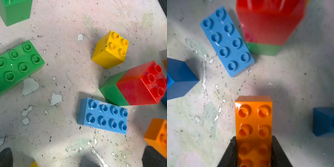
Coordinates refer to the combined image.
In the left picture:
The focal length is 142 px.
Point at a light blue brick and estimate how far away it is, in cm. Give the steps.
Position in the image: (104, 115)
Edges: (79, 110), (127, 120)
Span in the image = √((127 − 79)² + (120 − 110)²) = 49 px
Real span ≈ 6.6 cm
Depth = focal length × real span ÷ span in the image = 142 × 6.6 ÷ 49 = 19.1 cm
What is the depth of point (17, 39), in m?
0.177
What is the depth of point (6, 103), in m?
0.156
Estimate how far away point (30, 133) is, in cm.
15.9
